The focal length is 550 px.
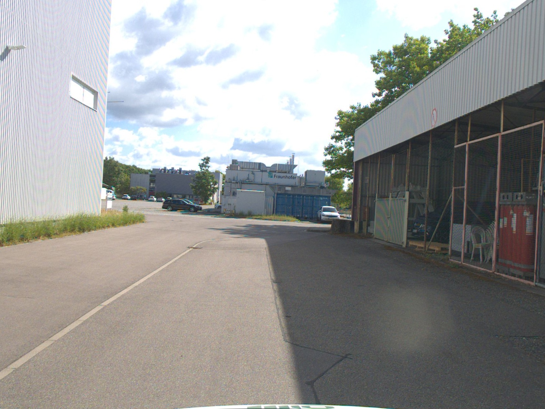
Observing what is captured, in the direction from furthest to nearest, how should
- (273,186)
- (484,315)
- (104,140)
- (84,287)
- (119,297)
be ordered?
(273,186) → (104,140) → (84,287) → (119,297) → (484,315)

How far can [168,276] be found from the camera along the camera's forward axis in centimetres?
1152

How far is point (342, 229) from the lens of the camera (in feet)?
101

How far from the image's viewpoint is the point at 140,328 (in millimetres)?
6673

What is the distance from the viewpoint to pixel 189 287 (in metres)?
9.80

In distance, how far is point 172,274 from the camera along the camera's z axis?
1180 cm

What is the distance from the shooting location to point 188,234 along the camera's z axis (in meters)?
24.8

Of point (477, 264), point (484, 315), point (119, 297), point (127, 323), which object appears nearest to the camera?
point (127, 323)

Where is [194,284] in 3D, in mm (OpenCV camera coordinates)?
(-1460, 1420, 10278)

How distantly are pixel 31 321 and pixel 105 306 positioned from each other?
1.34m

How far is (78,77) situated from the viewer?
26.1 metres

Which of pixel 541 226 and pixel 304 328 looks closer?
pixel 304 328

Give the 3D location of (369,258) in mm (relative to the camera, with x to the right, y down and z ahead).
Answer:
(2932, 1545, 16680)

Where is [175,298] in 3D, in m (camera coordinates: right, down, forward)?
(-1.56, 1.42, 8.76)

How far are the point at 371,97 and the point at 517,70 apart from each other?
25302 mm

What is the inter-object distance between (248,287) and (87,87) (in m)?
21.4

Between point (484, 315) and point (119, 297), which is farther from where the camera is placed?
point (119, 297)

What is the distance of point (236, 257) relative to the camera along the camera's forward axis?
618 inches

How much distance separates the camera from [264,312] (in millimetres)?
7705

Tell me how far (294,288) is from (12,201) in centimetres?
1394

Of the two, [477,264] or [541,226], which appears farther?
[477,264]

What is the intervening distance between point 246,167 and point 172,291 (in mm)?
57132

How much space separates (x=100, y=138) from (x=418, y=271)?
2198cm
